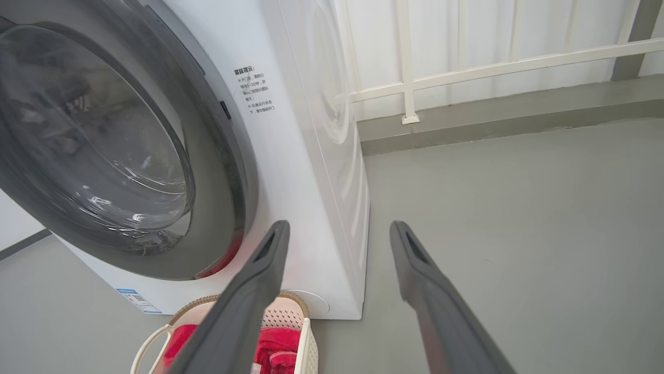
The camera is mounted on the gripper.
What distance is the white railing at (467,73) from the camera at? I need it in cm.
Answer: Somewhere near 100.1 cm.
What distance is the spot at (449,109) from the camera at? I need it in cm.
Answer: Somewhere near 112.6 cm.
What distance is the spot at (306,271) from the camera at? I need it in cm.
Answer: Somewhere near 43.4 cm.
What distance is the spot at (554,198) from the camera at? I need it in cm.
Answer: Somewhere near 67.0 cm.
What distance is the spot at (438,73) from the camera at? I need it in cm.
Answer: Somewhere near 106.3 cm.
